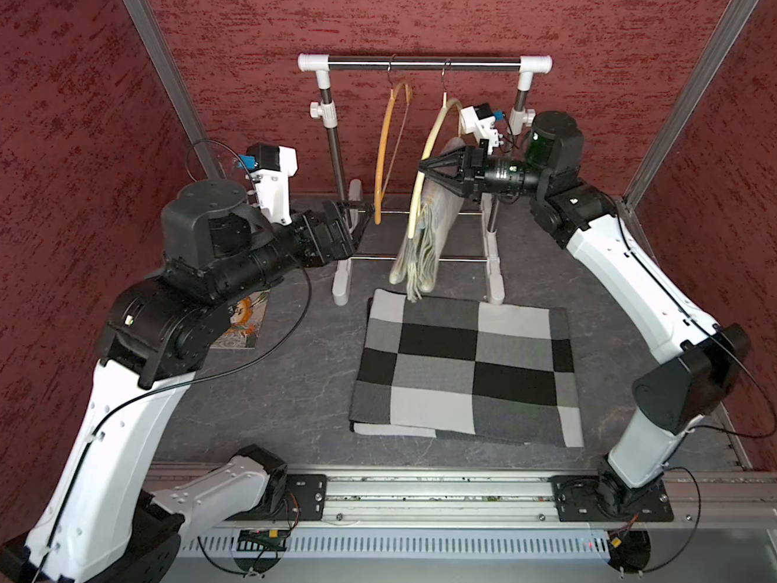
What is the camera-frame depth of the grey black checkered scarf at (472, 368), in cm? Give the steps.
Opposite edges: (467, 436), (477, 299)
Physical size ≈ 29.7 cm
Size in pixels = sqrt((477 - 467)^2 + (436 - 299)^2) = 137 px
Focal length ≈ 420 px
Depth = focal length * physical size / size in pixels = 420 * 29.7 / 137 = 91.1 cm
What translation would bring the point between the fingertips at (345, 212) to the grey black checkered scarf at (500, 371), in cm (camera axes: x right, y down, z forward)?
27.6, 31.9, 33.8
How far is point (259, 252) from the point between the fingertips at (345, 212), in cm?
15.0
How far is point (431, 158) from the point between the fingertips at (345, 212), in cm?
17.5
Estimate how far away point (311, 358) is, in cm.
91.7
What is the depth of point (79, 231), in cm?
71.7
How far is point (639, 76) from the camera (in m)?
0.980
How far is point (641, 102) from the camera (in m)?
1.033
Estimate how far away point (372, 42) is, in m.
0.915
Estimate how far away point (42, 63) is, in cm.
64.7
